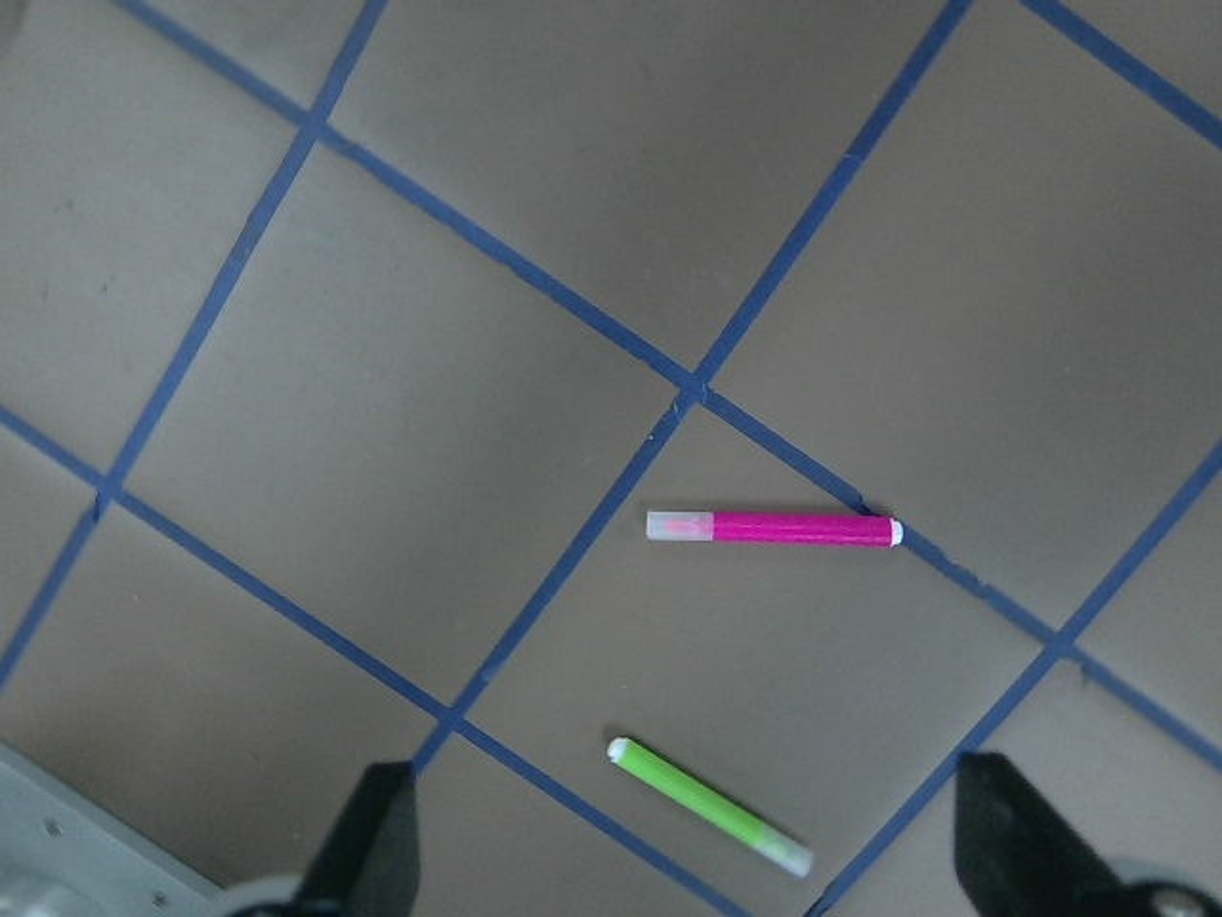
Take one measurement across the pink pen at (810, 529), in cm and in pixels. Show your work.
Actual size ≈ 13.2 cm
Edge pixels: (647, 524), (901, 532)
Size in the image = √((901 - 647)² + (532 - 524)²) = 254 px
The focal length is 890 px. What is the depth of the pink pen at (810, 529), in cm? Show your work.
Depth = focal length × actual size / size in the image = 890 × 13.2 / 254 = 46.3 cm
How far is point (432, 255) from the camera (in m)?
0.46
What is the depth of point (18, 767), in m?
0.55
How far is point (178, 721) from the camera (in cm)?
53.6
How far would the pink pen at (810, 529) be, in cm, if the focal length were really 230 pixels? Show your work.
Depth = focal length × actual size / size in the image = 230 × 13.2 / 254 = 12.0 cm
